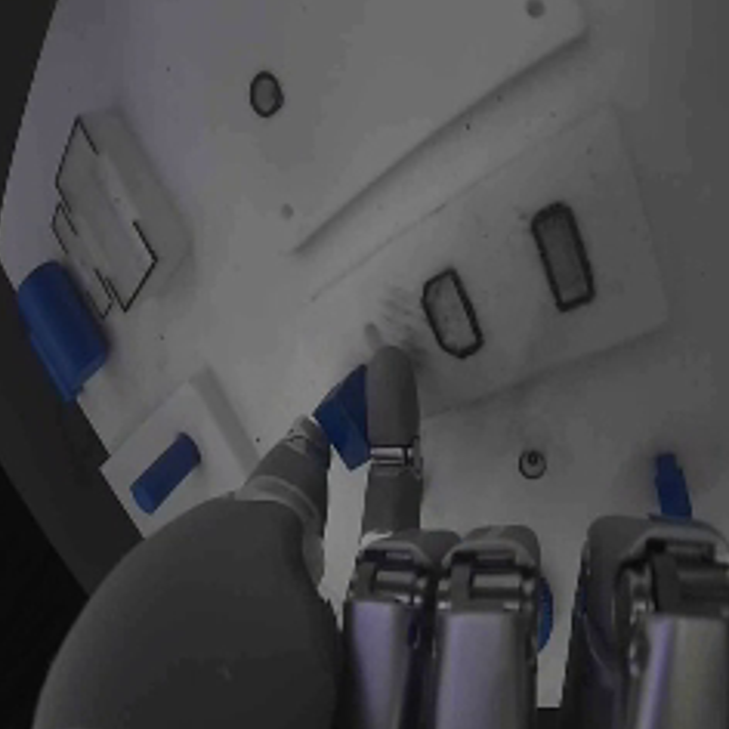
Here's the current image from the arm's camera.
Question: From where the camera sits, does the spot at (47, 100) lie nearer than the spot at (242, 69)? Yes or no?
Answer: No.

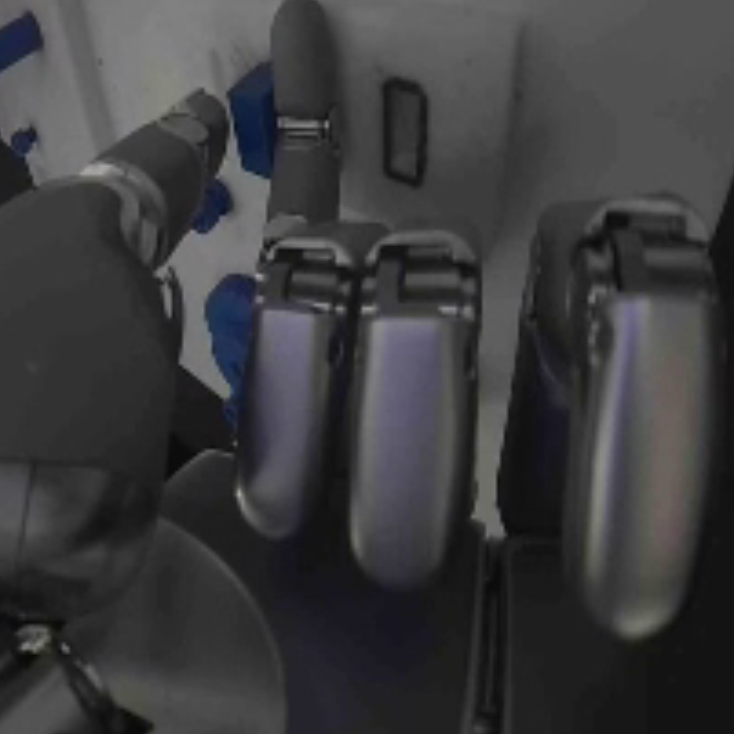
Question: From where the camera sits, does the spot at (381, 162) lie nearer than the spot at (483, 9)? Yes or no?
Answer: No.

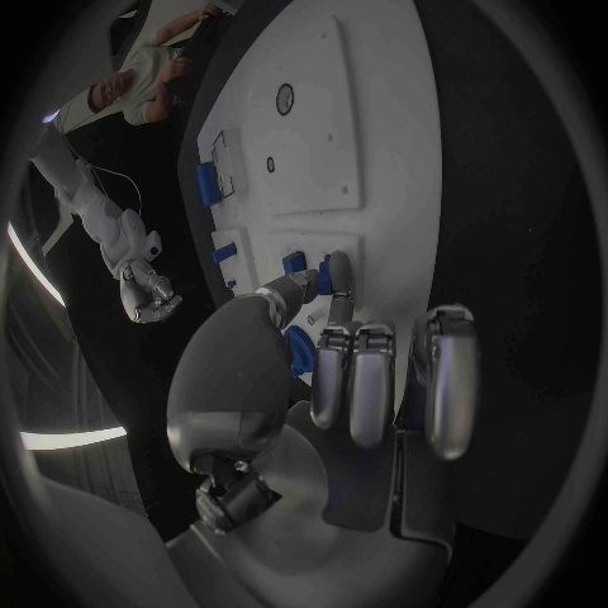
Question: From where the camera sits, does the spot at (450, 265) lie nearer than the spot at (226, 233)? Yes or no?
Answer: Yes.

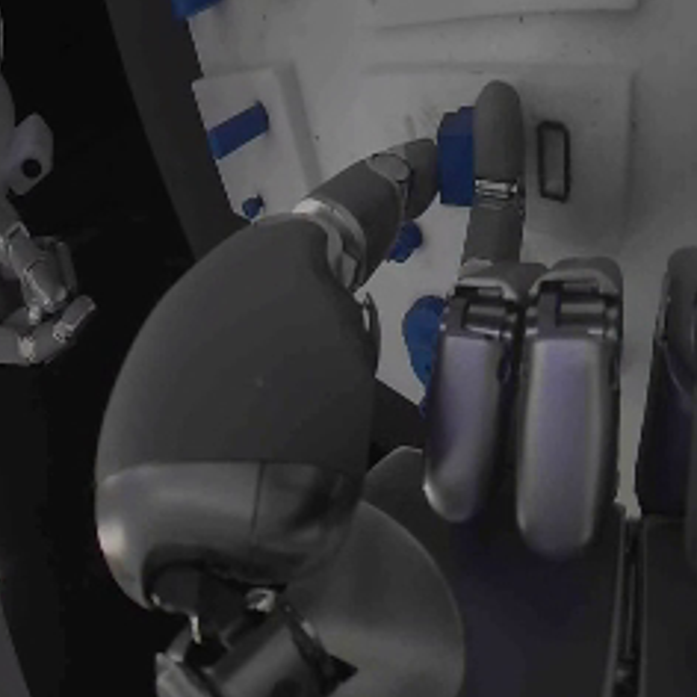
Question: From where the camera sits, does the spot at (583, 122) lie nearer than the spot at (234, 22)? Yes or no?
Answer: Yes.

